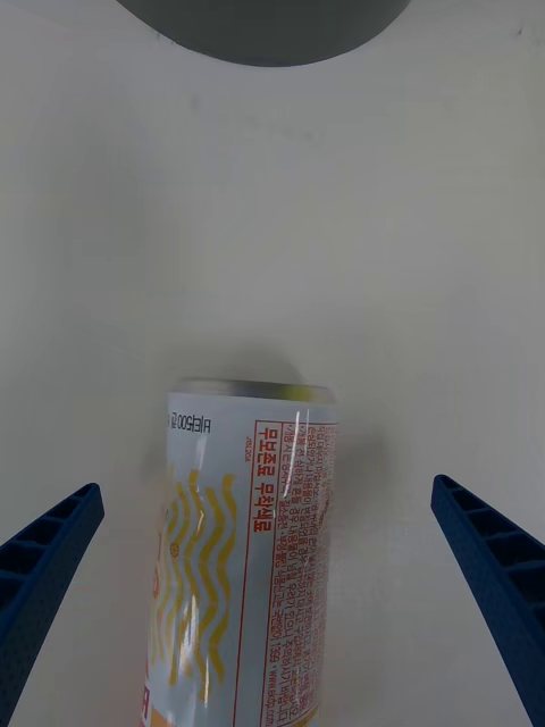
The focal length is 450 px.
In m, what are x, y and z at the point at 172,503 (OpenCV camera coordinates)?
(-0.027, 0.037, 0.120)

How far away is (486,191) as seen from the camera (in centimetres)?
18.8

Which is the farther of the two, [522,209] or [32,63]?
[522,209]

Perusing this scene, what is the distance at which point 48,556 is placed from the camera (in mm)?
101

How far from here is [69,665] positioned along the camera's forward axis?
0.485ft

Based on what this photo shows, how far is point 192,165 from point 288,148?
0.039 m

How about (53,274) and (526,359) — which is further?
(526,359)

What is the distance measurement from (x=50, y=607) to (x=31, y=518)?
5.8 cm

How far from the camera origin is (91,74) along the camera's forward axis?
16.6 centimetres

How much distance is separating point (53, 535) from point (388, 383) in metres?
0.123

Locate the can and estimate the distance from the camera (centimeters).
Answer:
(243, 545), 11.1 centimeters

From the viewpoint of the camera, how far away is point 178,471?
0.119 meters

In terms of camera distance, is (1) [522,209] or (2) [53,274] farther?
(1) [522,209]

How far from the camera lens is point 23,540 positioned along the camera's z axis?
107 millimetres

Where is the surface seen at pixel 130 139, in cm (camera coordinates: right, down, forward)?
(-5.3, -8.5, 16.6)

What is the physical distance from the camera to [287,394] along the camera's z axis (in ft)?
0.387

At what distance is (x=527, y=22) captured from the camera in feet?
0.651

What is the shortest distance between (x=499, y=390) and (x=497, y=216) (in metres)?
0.074
